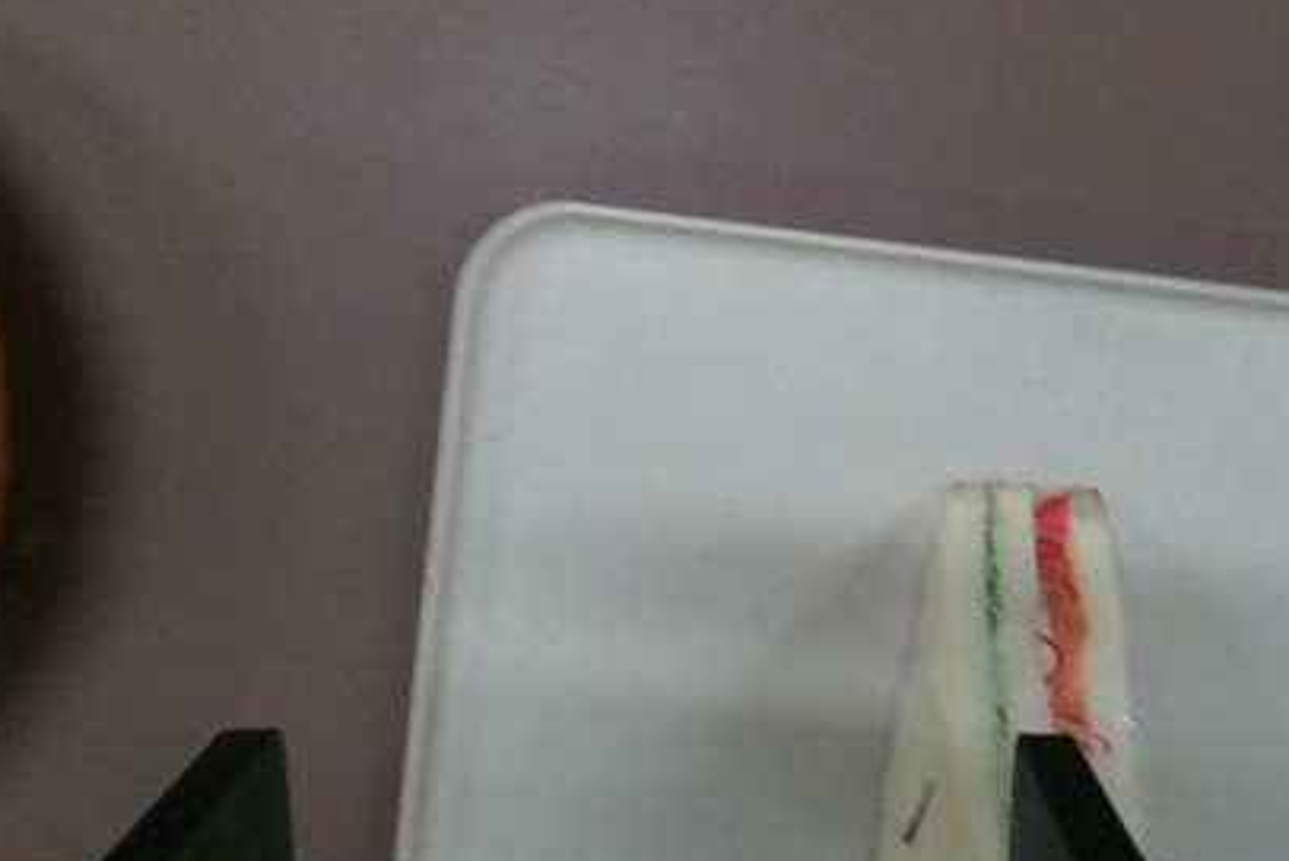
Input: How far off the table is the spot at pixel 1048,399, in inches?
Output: It's 0.0 inches up.
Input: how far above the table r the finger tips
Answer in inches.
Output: The drop is 8.9 inches.
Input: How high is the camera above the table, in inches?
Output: It's 15.2 inches up.
